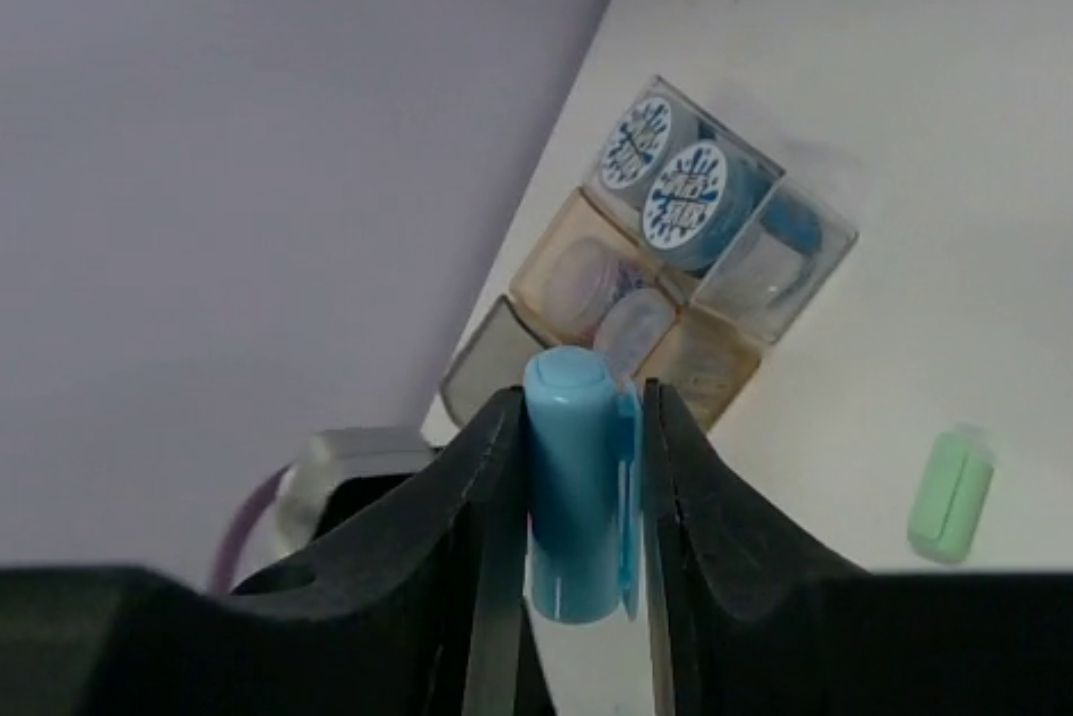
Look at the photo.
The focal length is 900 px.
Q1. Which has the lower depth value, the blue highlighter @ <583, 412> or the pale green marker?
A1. The blue highlighter.

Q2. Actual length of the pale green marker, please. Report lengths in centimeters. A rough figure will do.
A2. ~5 cm.

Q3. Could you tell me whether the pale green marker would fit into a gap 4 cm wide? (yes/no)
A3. Yes.

